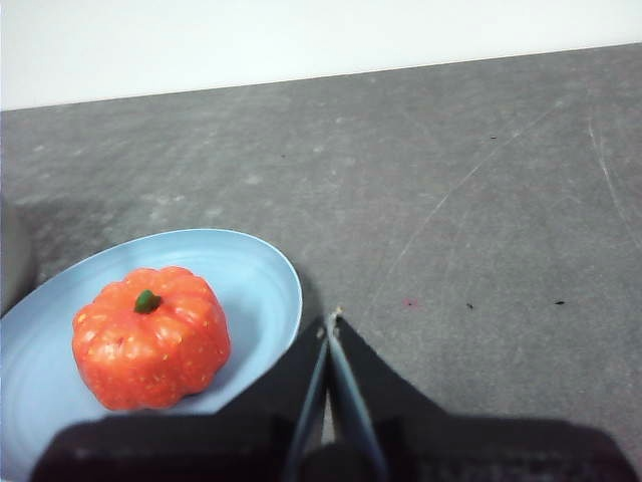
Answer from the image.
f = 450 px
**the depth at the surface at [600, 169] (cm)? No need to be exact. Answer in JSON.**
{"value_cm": 39}

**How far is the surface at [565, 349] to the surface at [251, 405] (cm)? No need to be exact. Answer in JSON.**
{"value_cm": 22}

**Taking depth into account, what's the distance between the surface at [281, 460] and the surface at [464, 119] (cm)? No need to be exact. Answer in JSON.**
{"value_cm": 51}

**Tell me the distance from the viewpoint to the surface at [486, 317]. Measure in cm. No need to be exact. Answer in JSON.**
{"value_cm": 28}

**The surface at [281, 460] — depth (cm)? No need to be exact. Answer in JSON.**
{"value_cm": 6}

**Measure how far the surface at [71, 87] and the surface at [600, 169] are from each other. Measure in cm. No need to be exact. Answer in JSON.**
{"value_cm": 82}

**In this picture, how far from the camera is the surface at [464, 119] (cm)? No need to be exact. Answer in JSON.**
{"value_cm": 52}

